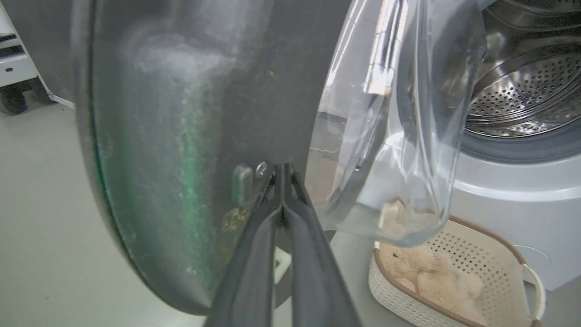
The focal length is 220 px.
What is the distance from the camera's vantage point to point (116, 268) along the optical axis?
0.587 m

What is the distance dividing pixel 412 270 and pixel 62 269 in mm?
887

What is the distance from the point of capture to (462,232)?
51.8 centimetres

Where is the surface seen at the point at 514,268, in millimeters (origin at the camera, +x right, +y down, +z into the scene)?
(478, 232, 442)

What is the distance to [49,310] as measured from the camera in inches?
19.02

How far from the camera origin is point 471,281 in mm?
502

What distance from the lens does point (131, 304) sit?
1.701 feet

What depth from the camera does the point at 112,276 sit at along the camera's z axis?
1.873ft

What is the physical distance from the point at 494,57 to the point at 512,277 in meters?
0.588

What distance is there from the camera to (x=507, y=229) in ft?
1.545

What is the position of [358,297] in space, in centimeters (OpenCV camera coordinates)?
(16.7, 33.4, 52.7)

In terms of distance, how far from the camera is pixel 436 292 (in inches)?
17.27

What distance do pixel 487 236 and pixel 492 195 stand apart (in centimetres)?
11.0

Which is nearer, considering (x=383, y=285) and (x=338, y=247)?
(x=383, y=285)

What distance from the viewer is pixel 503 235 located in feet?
1.579

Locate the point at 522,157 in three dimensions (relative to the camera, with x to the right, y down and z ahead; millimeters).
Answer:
(453, -3, 408)

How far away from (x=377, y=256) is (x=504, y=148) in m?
0.332

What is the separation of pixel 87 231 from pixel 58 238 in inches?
2.93

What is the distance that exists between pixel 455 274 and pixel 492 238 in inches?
5.04
